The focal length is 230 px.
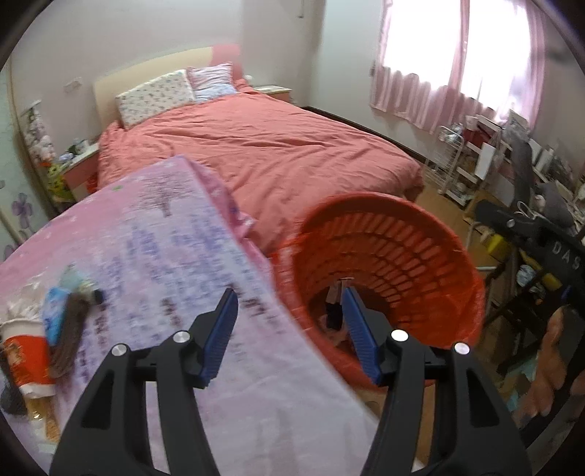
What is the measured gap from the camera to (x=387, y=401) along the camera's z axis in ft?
0.159

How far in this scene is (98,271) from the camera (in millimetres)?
202

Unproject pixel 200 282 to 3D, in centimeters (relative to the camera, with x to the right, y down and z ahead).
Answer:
(-8.9, 4.2, 20.7)

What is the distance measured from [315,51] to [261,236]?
2945mm

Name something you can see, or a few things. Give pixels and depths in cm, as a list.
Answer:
- orange basket (431, 234): 30.4 cm

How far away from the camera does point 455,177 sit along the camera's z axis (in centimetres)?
154.1

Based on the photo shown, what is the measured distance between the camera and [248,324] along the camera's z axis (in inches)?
7.22

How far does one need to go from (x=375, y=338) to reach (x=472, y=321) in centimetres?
22.8

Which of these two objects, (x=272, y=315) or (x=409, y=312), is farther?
(x=409, y=312)

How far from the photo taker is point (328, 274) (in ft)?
1.392

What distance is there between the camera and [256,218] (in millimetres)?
627

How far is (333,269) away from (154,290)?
0.313 m

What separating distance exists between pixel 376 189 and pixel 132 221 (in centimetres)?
79.6

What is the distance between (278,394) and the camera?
0.471 ft

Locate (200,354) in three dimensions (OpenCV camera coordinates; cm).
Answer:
(-3.2, 4.1, 6.8)

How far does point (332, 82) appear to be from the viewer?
7.587 ft

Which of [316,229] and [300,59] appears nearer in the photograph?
[316,229]
